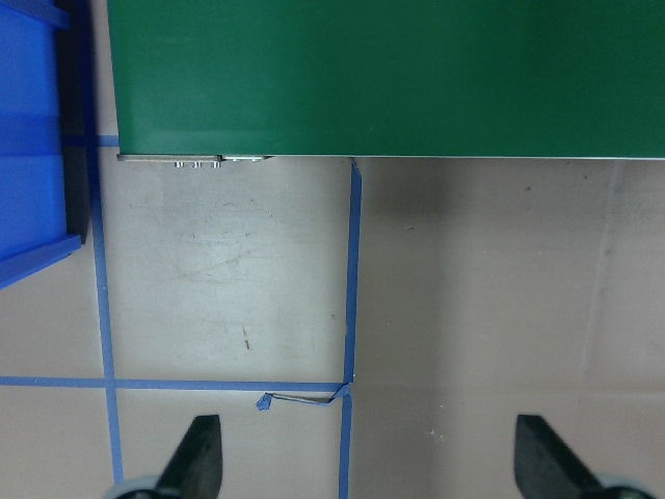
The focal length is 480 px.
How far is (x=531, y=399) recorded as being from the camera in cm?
50.4

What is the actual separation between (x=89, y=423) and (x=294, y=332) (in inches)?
9.46

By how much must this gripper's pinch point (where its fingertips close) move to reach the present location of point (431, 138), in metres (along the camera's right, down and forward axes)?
(0.062, -0.144, 0.214)

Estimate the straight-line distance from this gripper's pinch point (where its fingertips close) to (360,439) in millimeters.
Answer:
381

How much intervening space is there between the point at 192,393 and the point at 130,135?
0.270 metres

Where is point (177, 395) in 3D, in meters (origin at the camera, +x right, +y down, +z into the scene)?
(-0.166, 0.153, 0.499)

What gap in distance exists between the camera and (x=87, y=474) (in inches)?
20.40

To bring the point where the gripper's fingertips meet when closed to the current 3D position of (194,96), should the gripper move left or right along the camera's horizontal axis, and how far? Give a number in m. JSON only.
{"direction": "left", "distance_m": 0.119}

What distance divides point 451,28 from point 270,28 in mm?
134

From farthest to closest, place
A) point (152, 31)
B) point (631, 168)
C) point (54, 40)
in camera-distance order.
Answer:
point (631, 168) → point (54, 40) → point (152, 31)

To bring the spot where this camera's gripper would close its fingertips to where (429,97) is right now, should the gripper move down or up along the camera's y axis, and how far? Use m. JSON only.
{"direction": "up", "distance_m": 0.174}

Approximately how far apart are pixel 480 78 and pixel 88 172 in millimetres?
354

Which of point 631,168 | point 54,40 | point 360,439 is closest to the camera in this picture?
point 54,40

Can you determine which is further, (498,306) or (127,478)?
(127,478)

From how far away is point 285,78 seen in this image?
0.362 meters

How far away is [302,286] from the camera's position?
1.557 ft

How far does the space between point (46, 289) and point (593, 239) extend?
537mm

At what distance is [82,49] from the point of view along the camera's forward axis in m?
0.422

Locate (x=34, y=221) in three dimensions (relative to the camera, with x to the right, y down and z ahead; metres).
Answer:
(-0.252, -0.022, 0.399)

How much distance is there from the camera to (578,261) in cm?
47.1

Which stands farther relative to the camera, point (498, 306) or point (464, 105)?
point (498, 306)

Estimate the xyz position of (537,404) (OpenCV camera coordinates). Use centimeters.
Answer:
(21.1, 16.5, 50.5)

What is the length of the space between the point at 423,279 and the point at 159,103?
283 millimetres

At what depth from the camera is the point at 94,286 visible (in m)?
0.472

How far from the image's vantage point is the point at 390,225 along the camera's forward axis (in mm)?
461

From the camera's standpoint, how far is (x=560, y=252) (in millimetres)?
468

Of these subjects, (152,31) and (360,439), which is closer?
(152,31)
